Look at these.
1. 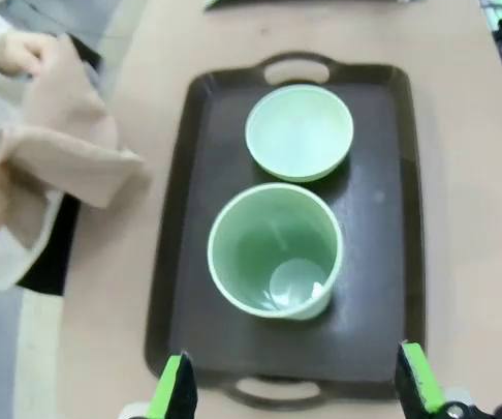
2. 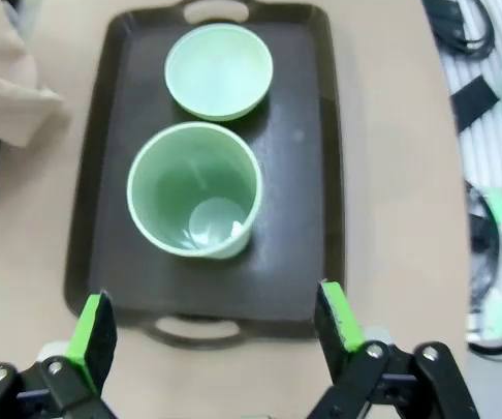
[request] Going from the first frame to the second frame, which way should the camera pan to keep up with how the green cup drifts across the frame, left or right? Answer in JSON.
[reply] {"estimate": "left"}
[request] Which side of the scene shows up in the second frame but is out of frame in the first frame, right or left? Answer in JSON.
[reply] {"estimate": "right"}
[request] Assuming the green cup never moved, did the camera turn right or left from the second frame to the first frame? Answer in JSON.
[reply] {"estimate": "left"}
